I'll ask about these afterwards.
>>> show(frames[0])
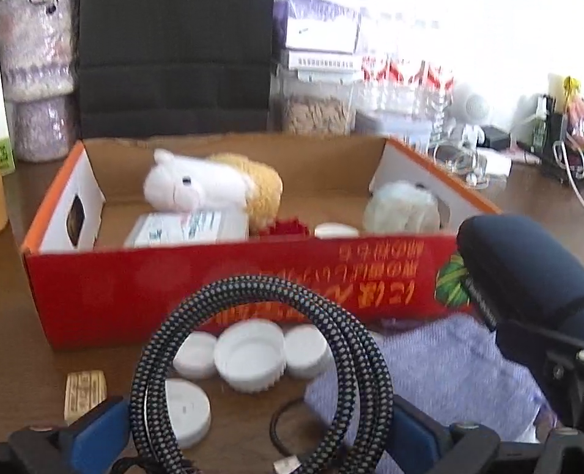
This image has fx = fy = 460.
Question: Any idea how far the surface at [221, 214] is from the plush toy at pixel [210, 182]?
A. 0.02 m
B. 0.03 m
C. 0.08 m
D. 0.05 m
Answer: B. 0.03 m

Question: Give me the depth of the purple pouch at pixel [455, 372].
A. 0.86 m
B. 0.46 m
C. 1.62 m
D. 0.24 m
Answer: D. 0.24 m

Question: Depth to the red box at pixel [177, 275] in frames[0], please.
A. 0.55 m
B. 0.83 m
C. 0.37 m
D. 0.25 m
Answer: D. 0.25 m

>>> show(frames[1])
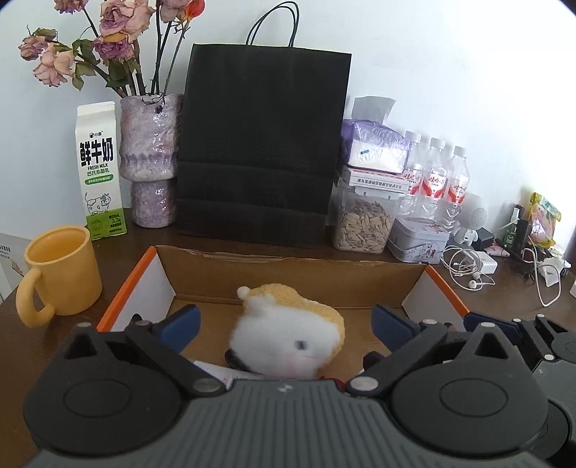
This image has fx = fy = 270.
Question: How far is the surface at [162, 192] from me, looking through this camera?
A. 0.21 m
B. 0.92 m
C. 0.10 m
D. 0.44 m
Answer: D. 0.44 m

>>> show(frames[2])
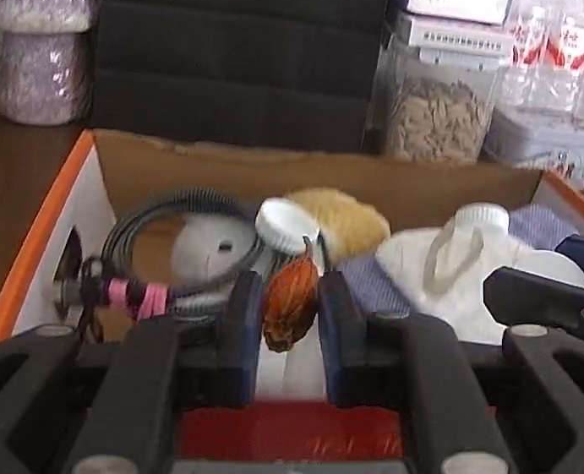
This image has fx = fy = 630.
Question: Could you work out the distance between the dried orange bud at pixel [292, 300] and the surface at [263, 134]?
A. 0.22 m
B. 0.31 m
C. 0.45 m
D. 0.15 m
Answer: C. 0.45 m

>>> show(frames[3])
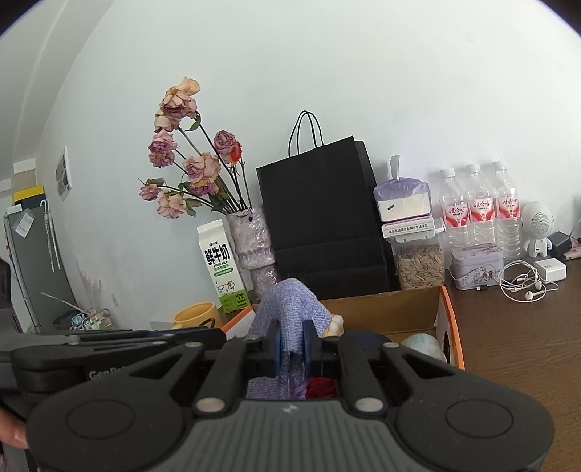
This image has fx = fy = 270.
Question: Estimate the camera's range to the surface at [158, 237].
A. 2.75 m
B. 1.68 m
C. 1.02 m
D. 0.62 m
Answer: C. 1.02 m

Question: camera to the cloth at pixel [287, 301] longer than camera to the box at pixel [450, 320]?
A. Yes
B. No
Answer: B. No

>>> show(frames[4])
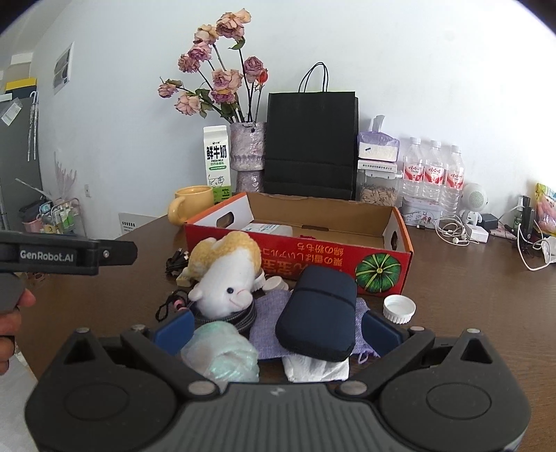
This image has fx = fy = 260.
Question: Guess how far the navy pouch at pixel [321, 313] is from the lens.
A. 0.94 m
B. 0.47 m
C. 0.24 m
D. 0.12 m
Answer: C. 0.24 m

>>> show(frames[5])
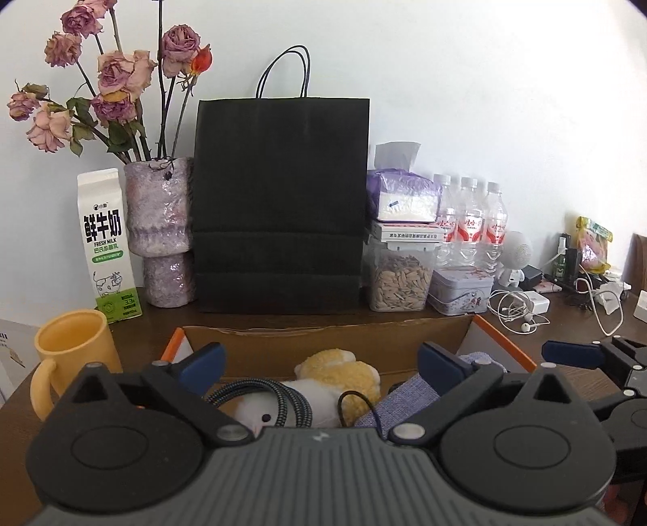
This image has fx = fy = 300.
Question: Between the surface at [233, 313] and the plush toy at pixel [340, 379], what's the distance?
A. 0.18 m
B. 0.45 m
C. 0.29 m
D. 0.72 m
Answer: C. 0.29 m

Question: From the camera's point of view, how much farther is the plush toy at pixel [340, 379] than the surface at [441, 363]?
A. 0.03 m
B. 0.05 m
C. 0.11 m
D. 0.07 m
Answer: C. 0.11 m

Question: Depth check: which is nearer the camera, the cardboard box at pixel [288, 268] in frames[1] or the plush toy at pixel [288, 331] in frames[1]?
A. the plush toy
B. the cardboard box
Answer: A. the plush toy

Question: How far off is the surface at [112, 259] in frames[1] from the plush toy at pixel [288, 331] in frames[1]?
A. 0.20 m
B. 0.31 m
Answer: B. 0.31 m

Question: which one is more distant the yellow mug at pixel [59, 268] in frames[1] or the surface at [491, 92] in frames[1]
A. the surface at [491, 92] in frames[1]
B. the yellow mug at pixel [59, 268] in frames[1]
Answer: A. the surface at [491, 92] in frames[1]

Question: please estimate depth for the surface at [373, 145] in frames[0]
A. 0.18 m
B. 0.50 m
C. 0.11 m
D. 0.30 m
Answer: B. 0.50 m

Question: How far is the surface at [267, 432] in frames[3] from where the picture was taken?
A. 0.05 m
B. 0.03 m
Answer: A. 0.05 m

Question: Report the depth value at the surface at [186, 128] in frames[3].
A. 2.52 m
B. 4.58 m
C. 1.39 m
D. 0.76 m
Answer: D. 0.76 m

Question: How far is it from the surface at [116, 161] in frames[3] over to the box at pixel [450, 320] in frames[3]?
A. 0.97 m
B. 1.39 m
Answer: B. 1.39 m

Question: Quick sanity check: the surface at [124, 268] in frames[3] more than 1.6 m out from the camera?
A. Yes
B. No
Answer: B. No

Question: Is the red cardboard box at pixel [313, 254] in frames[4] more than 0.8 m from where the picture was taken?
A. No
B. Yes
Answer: A. No

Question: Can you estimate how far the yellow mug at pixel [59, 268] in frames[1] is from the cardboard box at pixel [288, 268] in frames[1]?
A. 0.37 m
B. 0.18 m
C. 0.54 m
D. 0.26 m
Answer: D. 0.26 m

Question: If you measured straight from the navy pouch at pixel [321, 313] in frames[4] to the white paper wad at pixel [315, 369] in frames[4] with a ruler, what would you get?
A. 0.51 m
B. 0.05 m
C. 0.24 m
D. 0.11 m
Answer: B. 0.05 m

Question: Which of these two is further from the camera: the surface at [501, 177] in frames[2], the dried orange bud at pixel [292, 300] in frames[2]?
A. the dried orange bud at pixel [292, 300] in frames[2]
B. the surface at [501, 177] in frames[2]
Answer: B. the surface at [501, 177] in frames[2]

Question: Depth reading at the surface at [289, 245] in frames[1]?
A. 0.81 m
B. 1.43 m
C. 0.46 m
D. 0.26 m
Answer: C. 0.46 m

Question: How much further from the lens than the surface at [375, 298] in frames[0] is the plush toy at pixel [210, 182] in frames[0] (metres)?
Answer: 0.05 m.

